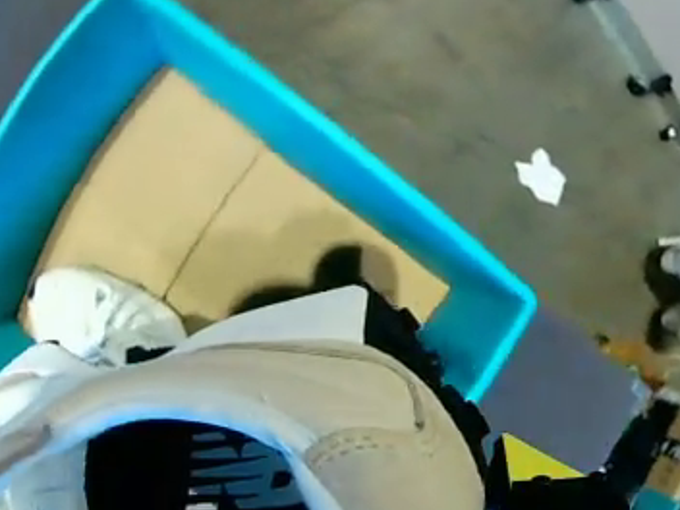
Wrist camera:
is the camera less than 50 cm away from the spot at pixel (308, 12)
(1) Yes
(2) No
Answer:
2
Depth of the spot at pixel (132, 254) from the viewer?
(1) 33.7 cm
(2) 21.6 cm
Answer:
1
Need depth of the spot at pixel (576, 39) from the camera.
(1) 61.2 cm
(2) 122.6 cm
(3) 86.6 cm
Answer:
2
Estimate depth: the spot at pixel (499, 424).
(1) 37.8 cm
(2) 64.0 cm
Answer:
1
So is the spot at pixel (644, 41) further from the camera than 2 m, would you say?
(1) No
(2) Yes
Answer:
1
